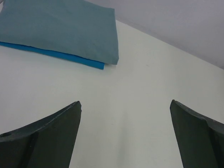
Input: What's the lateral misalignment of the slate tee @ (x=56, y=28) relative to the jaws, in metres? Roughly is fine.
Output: 0.17 metres left
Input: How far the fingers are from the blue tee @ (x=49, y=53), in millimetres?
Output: 311 millimetres
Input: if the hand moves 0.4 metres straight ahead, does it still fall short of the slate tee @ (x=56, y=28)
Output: no
